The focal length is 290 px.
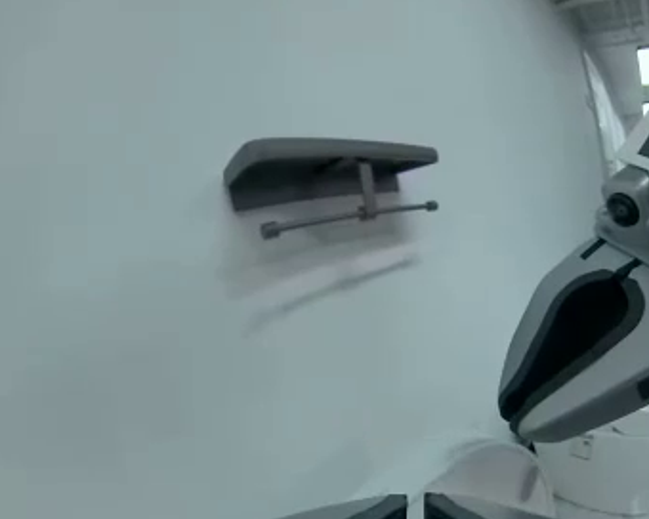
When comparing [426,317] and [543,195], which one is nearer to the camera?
[426,317]

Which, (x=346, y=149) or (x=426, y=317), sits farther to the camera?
(x=426, y=317)

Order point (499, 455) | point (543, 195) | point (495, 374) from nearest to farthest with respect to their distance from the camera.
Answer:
point (499, 455) < point (495, 374) < point (543, 195)

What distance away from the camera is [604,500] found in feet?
1.273

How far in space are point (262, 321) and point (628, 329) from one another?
0.367 m

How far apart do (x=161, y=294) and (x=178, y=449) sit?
0.176 metres

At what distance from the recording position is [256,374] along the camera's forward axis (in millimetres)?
359

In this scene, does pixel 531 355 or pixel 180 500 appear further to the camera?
pixel 180 500

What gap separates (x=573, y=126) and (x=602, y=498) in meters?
1.900

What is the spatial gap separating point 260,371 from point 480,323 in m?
0.520

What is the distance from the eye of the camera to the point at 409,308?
502 mm

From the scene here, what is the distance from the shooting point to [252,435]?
340 millimetres

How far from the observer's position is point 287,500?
336 millimetres

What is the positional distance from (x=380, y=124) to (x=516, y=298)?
614mm

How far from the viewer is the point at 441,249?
56.5 cm

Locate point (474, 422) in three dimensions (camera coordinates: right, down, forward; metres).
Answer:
(0.361, 0.401, 0.572)

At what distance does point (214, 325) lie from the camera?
1.137ft

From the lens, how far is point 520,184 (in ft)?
2.614

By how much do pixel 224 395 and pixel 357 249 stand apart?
0.280 meters

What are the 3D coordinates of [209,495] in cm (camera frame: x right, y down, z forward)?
(-16.9, 27.5, 29.5)

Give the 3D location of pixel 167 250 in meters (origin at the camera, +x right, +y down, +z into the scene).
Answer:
(-0.175, -0.016, 0.335)

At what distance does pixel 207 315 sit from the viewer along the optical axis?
0.344 meters

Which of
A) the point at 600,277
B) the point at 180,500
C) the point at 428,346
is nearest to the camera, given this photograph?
the point at 600,277
